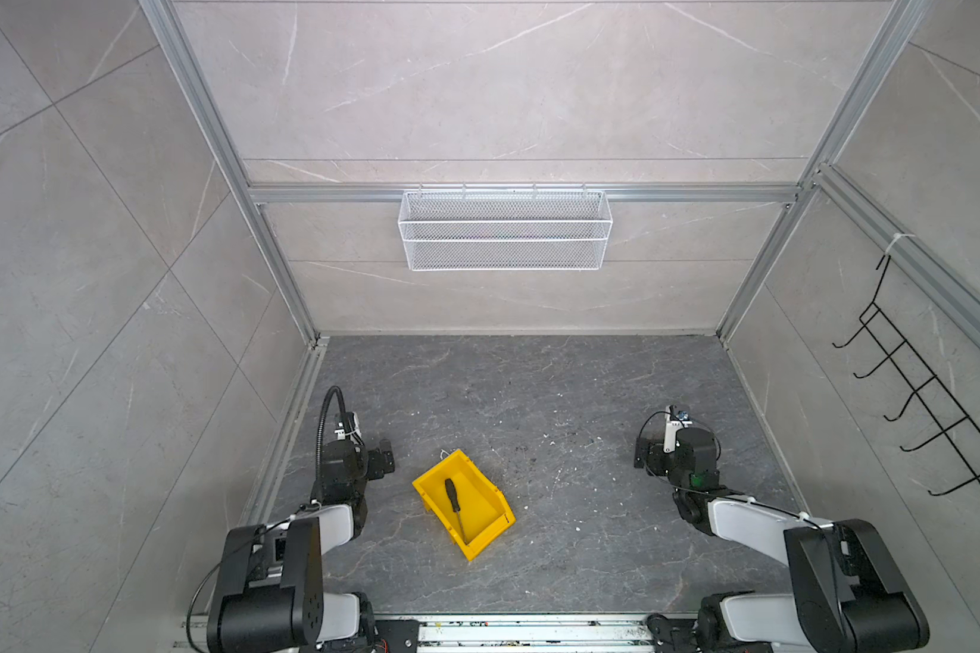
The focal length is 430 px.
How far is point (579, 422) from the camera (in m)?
1.051
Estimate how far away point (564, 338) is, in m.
1.228
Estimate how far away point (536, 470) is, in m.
0.964
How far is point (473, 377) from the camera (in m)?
1.138
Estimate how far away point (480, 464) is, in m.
0.975
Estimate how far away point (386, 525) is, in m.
0.890
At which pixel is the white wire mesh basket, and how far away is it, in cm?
(448, 235), 90.4 cm
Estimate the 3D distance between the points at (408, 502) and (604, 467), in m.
0.435
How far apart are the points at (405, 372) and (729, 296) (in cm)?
90.4
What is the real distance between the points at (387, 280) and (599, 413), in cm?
64.3
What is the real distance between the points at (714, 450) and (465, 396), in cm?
58.8
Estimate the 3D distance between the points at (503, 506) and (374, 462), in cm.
26.6
